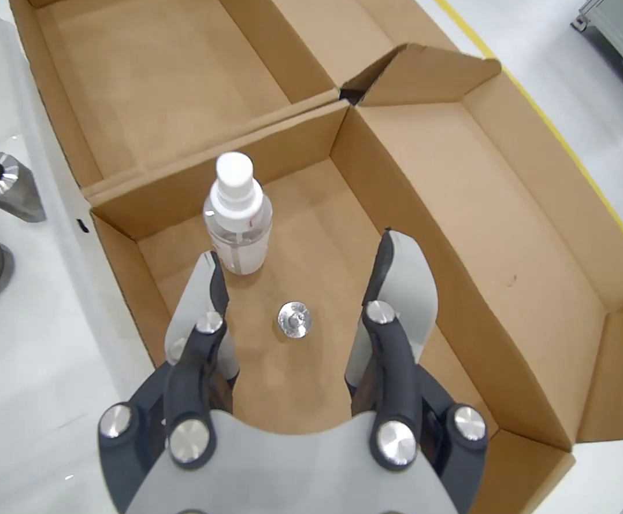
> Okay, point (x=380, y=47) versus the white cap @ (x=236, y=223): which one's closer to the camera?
white cap @ (x=236, y=223)
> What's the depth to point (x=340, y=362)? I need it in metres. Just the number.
0.237
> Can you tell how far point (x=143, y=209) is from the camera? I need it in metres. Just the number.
0.201
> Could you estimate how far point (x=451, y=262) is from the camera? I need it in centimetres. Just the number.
21.3
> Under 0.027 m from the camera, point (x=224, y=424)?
no
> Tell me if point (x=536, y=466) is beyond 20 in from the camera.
no
